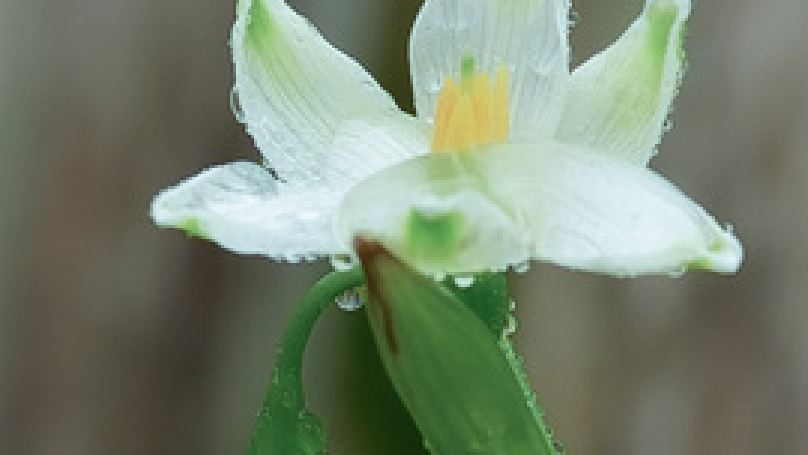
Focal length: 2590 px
Find the distance between the wet petal near [597, 211] and the camera. (Unit: inches) Format: JSON Answer: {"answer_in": 4.4}
How far away does the spot at [333, 231] sit from the point where this was shot in inches? Format: JSON Answer: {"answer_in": 4.5}
distance from camera to the spot at [282, 100] in inches? Format: JSON Answer: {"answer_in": 4.8}
How far back from the lens is the spot at [552, 112] in inches? Format: JSON Answer: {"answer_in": 4.8}
How far do you reckon the spot at [552, 112] is from the wet petal near [597, 211] in inches? Format: JSON Answer: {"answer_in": 0.5}
Looking at this photo, what's the depth of the spot at [294, 94] in inches? Format: JSON Answer: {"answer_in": 4.9}
Roughly how far is the spot at [282, 100] from the spot at [333, 231] in the actual scene in inches? Format: JSON Answer: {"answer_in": 0.5}
